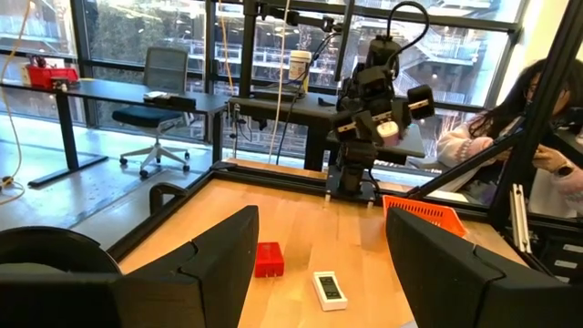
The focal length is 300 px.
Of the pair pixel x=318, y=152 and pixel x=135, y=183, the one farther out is pixel x=135, y=183.
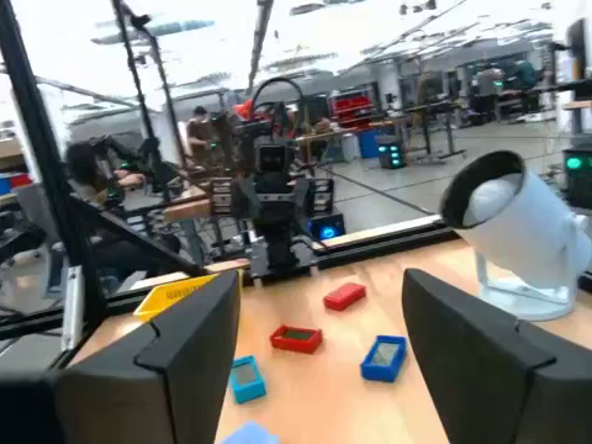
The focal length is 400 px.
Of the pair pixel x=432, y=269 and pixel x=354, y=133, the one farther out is pixel x=354, y=133.
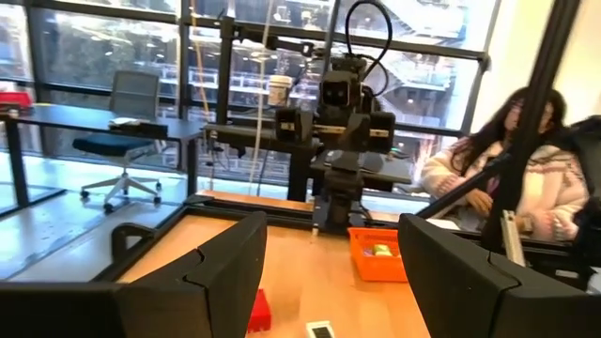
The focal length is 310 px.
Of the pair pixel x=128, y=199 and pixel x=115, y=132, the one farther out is pixel x=128, y=199.
